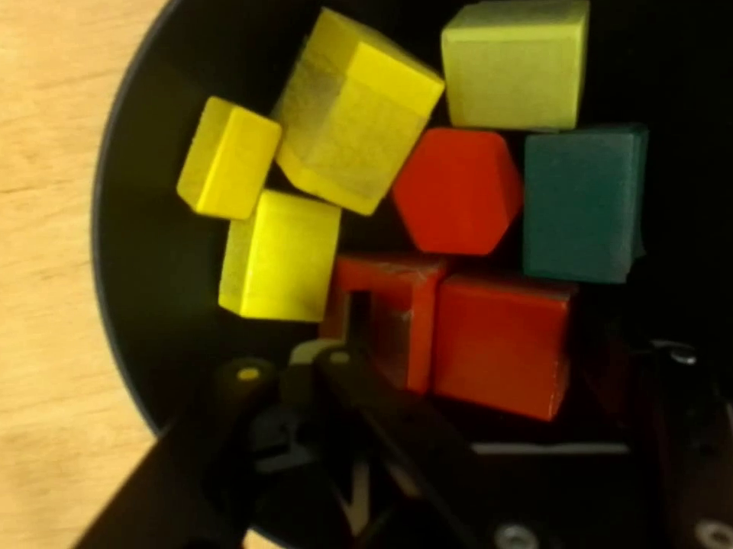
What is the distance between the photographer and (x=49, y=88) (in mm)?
183

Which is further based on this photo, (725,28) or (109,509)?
(725,28)

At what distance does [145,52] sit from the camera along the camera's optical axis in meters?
0.118

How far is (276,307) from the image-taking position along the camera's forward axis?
158mm

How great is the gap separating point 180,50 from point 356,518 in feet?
0.348

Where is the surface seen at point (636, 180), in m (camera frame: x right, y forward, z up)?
(0.072, 0.148, 0.025)

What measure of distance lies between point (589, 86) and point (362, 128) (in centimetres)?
7.5

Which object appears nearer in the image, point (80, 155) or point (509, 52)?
point (509, 52)

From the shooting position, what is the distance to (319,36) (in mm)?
139

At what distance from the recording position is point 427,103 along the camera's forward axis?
14.3 cm

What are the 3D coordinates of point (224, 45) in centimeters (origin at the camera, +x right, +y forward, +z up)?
(-3.4, 13.8, 5.6)

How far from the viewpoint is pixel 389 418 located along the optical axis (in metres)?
0.094

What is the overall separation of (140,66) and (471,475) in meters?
0.103

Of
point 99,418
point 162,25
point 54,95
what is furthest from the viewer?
point 99,418

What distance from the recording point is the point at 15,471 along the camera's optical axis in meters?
0.211

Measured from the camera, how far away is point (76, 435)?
0.208 m

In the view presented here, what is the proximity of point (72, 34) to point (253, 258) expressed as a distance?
0.100 m

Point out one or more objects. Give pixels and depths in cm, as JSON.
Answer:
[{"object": "dark green block", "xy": [576, 206], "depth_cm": 15.5}, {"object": "black bowl", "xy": [140, 251], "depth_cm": 13.8}]
